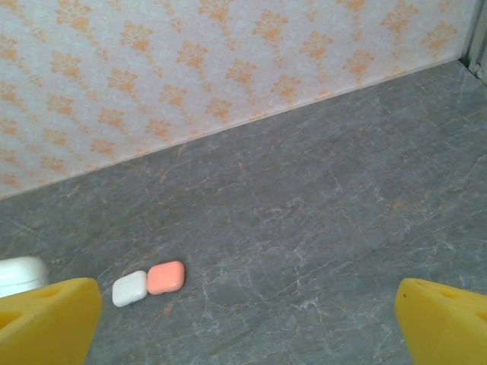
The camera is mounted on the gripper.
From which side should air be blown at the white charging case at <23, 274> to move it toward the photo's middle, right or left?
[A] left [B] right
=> [A]
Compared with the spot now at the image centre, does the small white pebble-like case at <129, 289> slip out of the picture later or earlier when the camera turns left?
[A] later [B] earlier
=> [A]
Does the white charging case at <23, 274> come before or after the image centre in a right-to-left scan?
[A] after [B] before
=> [A]
